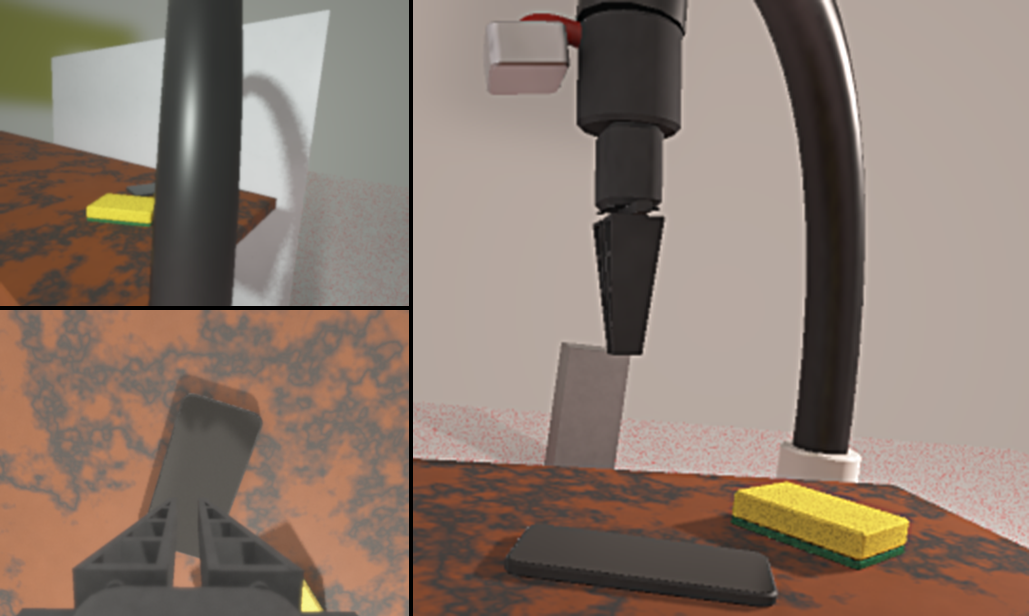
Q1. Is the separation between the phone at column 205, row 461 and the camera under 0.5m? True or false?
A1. true

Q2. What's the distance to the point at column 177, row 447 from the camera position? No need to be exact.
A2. around 0.27m

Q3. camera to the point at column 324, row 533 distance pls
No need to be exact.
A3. around 0.31m

